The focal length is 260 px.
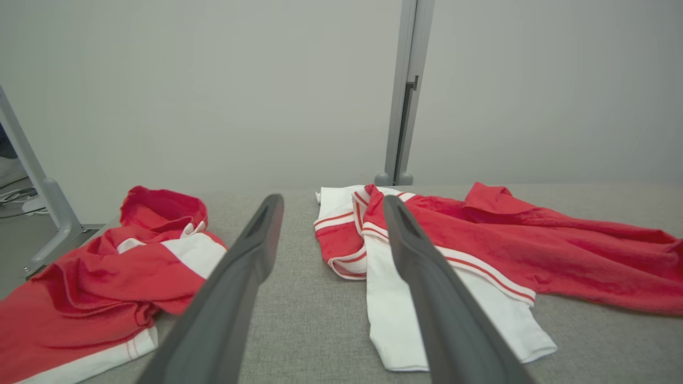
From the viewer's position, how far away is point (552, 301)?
23.1 cm

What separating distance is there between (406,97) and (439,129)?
4.89 inches

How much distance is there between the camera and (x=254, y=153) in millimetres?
703

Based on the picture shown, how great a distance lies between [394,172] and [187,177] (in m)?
0.59

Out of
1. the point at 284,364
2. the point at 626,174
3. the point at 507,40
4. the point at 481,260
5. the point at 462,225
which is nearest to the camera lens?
the point at 284,364

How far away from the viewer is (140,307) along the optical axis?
20.1 centimetres

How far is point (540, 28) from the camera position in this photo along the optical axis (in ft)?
1.89

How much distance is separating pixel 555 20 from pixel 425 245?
77.8cm

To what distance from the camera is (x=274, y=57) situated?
59.0 centimetres

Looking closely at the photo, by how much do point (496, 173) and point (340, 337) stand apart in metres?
0.73

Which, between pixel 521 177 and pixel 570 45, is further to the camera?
pixel 521 177

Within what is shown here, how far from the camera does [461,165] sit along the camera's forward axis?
0.75 meters

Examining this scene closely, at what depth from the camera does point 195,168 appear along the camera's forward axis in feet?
2.36

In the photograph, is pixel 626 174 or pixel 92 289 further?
pixel 626 174

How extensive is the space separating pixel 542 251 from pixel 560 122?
64.3 cm

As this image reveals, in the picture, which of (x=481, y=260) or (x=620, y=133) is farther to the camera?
(x=620, y=133)

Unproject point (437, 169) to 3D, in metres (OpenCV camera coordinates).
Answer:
(0.275, -0.047, 0.751)

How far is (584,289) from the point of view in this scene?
9.14 inches

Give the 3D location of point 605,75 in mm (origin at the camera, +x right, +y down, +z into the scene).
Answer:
(666, -281, 628)

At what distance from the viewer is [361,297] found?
240mm

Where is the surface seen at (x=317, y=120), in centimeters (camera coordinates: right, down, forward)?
(-6.2, -16.7, 66.6)

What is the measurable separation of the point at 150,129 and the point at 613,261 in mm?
894

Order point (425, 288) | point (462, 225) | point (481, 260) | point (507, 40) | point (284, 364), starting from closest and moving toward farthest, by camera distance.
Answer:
point (425, 288)
point (284, 364)
point (481, 260)
point (462, 225)
point (507, 40)
